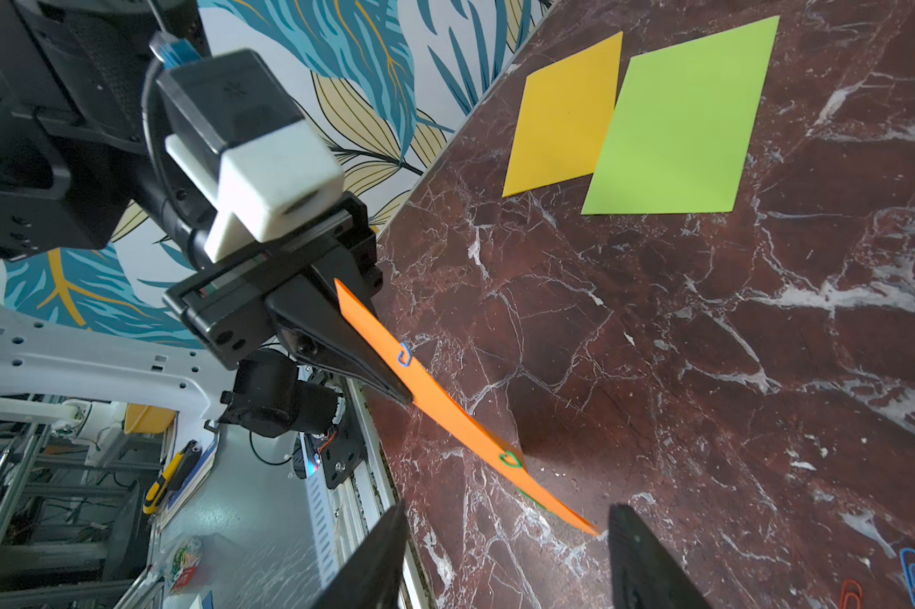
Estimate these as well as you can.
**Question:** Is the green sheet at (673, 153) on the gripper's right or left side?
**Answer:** Right

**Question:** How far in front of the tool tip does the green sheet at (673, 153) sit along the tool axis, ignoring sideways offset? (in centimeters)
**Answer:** Approximately 34.3 centimeters

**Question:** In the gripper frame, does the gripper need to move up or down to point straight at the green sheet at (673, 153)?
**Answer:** Up

